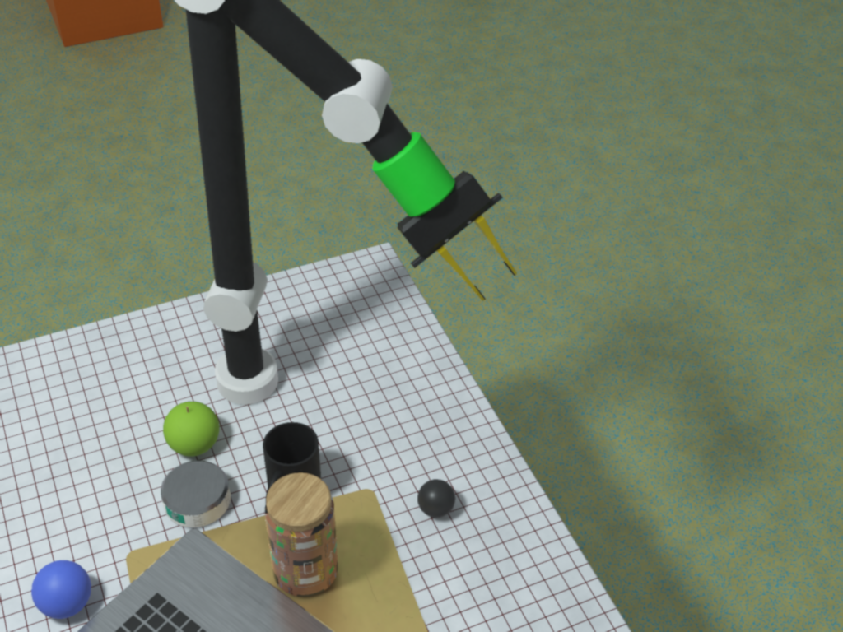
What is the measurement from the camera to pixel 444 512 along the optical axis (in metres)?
1.408

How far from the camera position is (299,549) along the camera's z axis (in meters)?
1.269

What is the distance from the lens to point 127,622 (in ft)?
4.280

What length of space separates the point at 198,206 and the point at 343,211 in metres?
0.399

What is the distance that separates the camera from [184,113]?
339.8 centimetres

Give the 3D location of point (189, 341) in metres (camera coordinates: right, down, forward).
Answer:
(-0.338, 0.037, 1.643)

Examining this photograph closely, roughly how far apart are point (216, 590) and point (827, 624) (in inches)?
55.03

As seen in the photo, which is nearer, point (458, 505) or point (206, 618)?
point (206, 618)

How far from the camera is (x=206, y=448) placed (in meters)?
1.469

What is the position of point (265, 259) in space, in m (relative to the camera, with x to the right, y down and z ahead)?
(-0.408, -0.147, 2.942)

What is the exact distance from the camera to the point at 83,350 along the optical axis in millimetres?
1625

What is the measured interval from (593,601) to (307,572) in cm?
34.5

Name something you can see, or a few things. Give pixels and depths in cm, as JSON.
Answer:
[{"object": "jar", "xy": [301, 534], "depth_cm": 125.3}, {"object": "ball", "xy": [436, 498], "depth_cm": 140.1}]

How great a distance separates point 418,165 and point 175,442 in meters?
0.494

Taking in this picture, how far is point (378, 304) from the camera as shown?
1.704 metres

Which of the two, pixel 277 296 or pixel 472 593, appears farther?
pixel 277 296

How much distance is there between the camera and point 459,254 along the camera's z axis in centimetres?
297.1

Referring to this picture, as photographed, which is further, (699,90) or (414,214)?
(699,90)
